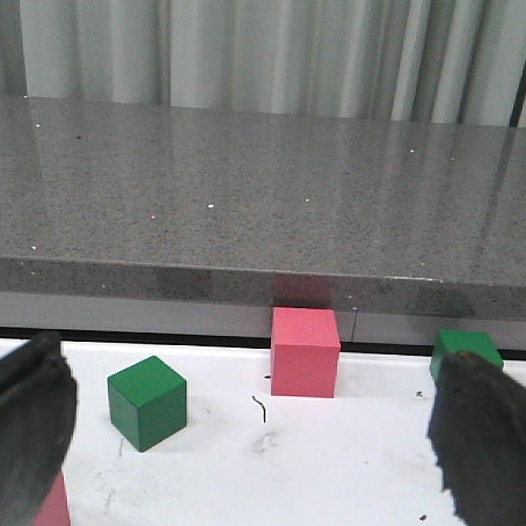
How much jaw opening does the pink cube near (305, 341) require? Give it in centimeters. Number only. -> 6.0
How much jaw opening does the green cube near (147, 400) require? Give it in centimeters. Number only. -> 7.4
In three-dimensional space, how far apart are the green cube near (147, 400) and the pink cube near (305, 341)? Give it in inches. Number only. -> 5.8
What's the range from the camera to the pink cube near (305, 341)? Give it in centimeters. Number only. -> 51.1
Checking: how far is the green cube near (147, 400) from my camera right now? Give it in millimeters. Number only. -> 448
